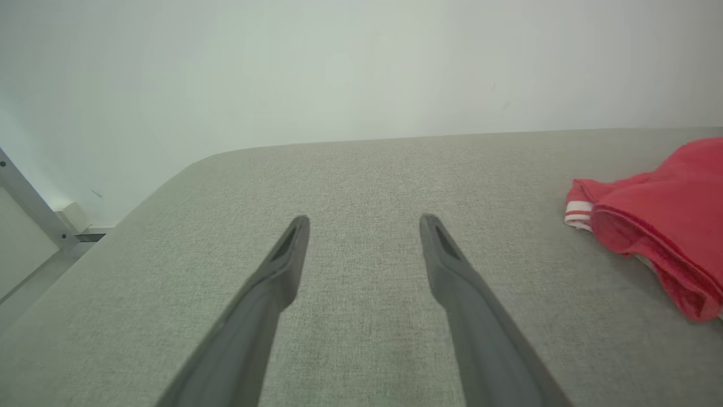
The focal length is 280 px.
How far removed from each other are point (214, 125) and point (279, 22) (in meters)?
0.267

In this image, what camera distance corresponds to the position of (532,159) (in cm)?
33.2

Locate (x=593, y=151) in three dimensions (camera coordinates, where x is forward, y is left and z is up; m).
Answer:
(0.345, -0.300, 0.083)

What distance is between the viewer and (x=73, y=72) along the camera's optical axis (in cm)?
55.7

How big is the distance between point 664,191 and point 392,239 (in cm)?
21.3

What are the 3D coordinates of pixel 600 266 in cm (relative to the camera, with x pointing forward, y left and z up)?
(20.1, -18.0, -3.9)

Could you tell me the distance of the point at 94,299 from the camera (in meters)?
0.229

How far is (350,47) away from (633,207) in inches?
20.27

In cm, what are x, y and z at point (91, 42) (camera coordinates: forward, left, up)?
(52.6, 55.9, 35.6)

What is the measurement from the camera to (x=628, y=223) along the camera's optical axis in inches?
7.55

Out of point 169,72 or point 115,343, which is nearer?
point 115,343

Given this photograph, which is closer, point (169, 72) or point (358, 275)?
point (358, 275)

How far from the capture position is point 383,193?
295 mm

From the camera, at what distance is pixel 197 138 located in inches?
25.19

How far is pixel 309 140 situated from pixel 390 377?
0.563 metres

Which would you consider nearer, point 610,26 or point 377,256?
point 377,256

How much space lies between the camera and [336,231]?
0.254 meters

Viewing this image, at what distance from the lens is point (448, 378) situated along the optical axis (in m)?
0.158

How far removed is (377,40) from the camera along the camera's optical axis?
1.711 feet

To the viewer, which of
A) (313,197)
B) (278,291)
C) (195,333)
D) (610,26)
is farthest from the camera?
(610,26)

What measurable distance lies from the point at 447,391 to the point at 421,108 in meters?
0.552

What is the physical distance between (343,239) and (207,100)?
21.53 inches

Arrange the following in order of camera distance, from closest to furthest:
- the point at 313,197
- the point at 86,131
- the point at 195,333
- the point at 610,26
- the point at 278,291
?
the point at 278,291 → the point at 195,333 → the point at 313,197 → the point at 610,26 → the point at 86,131
